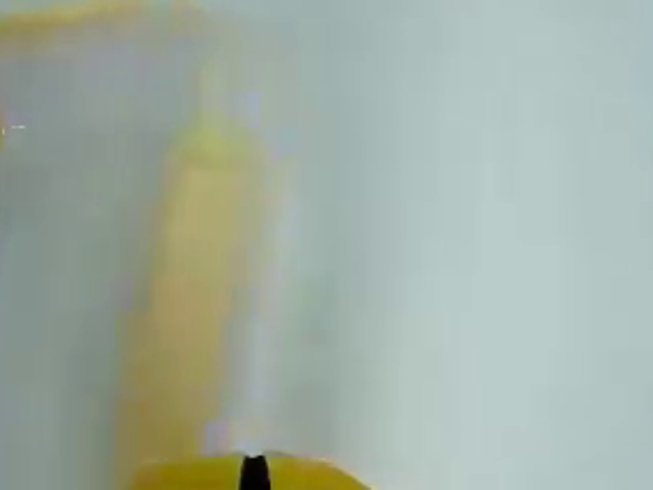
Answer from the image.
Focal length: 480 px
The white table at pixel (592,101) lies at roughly 7.1 inches from the camera.
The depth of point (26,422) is 6.5 inches.
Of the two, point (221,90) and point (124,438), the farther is point (221,90).
